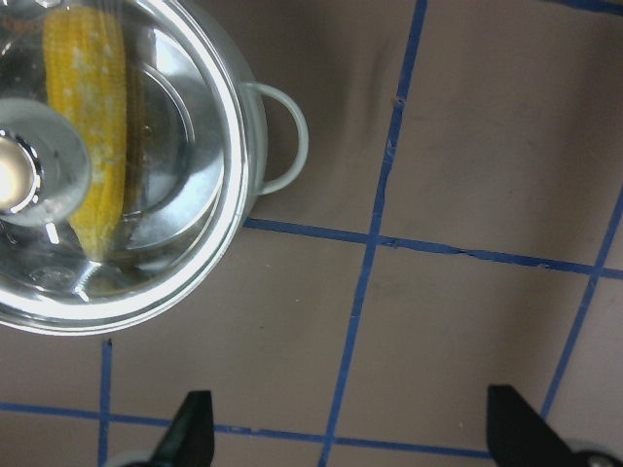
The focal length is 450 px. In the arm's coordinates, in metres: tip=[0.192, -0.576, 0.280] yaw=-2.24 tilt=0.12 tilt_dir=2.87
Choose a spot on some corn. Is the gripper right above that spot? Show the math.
Corn: pixel (83, 36)
Going straight down, the gripper lands at: (311, 228)
Offset right in the picture ≈ -0.148 m
Offset up in the picture ≈ 0.156 m
Picture right, in the arm's axes = (cos(yaw), sin(yaw)) = (cos(-2.24), sin(-2.24)) = (-0.620, -0.784)
Picture up, in the arm's axes = (-sin(yaw), cos(yaw)) = (0.784, -0.620)
Move = offset right * picture right + offset up * picture up = -0.148 * (-0.620, -0.784) + 0.156 * (0.784, -0.620) = (0.214, 0.019) m
Goal = tip + move = (0.192, -0.576) + (0.214, 0.019) = (0.406, -0.557) m
Length of the move = sqrt(0.214^2 + 0.019^2) = 0.215 m
Lined up (within 0.02 m)? 0.215 >= 0.02, so no
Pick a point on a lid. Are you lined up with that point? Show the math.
Lid: pixel (130, 72)
Going straight down, the gripper lands at: (311, 228)
Offset right in the picture ≈ -0.130 m
Offset up in the picture ≈ 0.137 m
Picture right, in the arm's axes = (cos(yaw), sin(yaw)) = (cos(-2.24), sin(-2.24)) = (-0.620, -0.784)
Picture up, in the arm's axes = (-sin(yaw), cos(yaw)) = (0.784, -0.620)
Move = offset right * picture right + offset up * picture up = -0.130 * (-0.620, -0.784) + 0.137 * (0.784, -0.620) = (0.188, 0.017) m
Goal = tip + move = (0.192, -0.576) + (0.188, 0.017) = (0.380, -0.559) m
Length of the move = sqrt(0.188^2 + 0.017^2) = 0.189 m
Lined up (within 0.02 m)? 0.189 >= 0.02, so no
